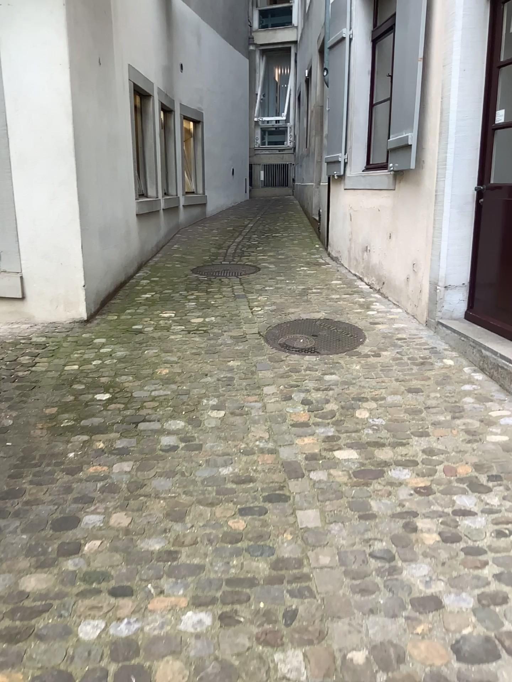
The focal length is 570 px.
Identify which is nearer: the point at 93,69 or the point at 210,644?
the point at 210,644

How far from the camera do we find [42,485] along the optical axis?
2.45 m

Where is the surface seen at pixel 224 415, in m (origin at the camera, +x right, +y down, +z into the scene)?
(-0.16, 0.43, 3.01)

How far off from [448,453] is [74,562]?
5.37 feet

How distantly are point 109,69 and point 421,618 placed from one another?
4703mm

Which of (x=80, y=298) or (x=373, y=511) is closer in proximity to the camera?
(x=373, y=511)

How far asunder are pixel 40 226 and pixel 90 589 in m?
3.25

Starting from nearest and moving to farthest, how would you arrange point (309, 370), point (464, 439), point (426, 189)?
point (464, 439) → point (309, 370) → point (426, 189)

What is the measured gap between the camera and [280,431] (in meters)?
2.83

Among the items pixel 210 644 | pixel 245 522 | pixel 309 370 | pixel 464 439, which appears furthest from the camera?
pixel 309 370

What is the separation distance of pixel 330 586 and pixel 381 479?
2.11 feet

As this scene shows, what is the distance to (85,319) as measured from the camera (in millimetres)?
4570

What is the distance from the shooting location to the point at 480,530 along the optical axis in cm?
209

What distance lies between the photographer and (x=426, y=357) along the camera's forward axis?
360 centimetres

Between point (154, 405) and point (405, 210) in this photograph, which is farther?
point (405, 210)

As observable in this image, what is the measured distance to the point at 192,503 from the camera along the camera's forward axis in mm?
2297

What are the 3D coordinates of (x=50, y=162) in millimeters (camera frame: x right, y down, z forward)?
(-1534, -1286, 4270)

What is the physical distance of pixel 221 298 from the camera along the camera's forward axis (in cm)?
492

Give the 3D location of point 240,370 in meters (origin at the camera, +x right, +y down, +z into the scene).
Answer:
(-0.09, 0.23, 3.54)

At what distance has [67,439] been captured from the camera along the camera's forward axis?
2807mm

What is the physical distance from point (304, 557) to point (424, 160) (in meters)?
3.11

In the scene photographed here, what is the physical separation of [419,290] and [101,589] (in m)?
3.12

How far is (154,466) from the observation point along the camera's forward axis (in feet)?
8.40
